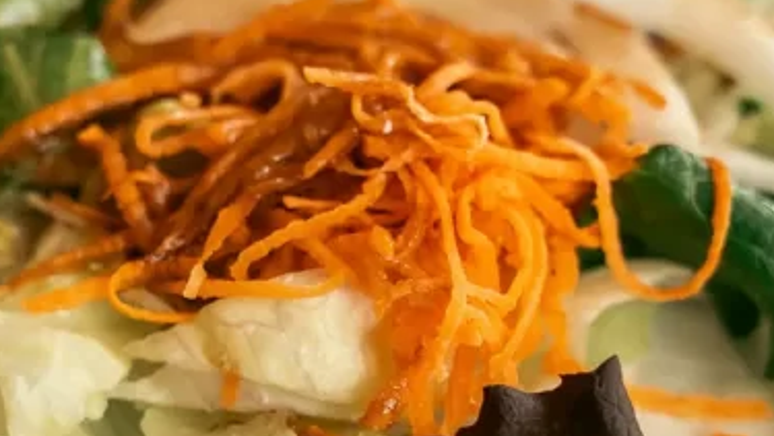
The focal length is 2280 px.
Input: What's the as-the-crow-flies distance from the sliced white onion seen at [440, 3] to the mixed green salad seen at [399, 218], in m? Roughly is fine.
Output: 0.04 m.
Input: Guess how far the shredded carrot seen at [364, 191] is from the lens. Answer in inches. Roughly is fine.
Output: 10 in.
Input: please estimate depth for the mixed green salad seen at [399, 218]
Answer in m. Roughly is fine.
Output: 0.27 m.
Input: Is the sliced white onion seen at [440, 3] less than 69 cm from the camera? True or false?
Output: True.
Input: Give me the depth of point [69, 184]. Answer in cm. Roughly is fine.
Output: 29 cm.
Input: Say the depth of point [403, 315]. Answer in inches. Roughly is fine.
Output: 10 in.
